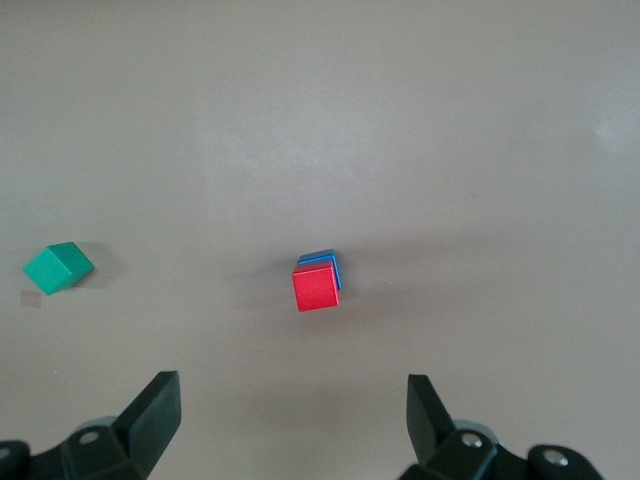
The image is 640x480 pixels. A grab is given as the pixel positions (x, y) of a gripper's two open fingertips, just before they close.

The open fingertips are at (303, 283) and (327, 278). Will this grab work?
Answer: No

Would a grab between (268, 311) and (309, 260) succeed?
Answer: No

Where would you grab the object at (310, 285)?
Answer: [[288, 286], [342, 276]]

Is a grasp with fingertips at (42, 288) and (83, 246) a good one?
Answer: Yes

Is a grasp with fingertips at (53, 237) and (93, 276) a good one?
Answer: Yes

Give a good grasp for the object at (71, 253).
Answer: [[60, 239], [68, 293]]

